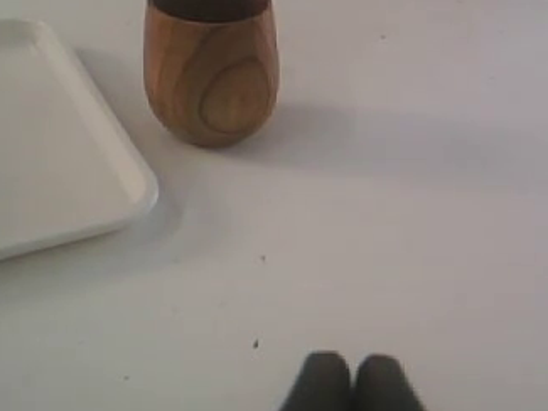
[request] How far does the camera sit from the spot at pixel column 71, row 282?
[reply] 15.5 in
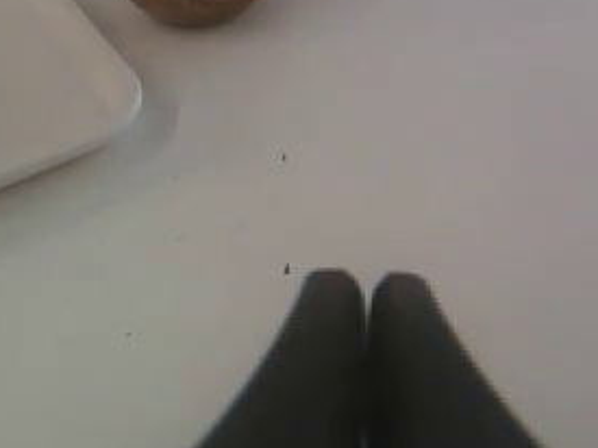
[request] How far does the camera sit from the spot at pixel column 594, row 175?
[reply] 15.2 in
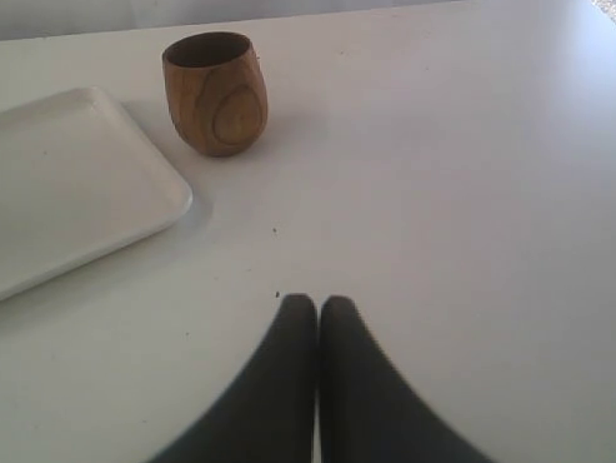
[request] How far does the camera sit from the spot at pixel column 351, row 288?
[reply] 14.3 in
